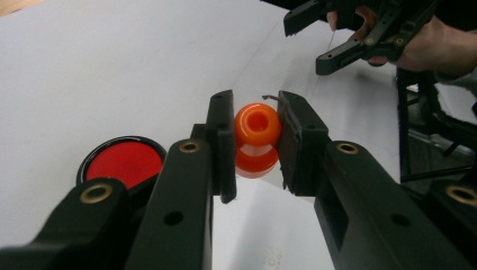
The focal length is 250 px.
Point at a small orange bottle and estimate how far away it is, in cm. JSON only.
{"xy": [257, 122], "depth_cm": 10.8}
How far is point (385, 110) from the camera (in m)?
0.305
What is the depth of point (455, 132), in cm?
70.0
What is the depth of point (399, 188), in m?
0.060
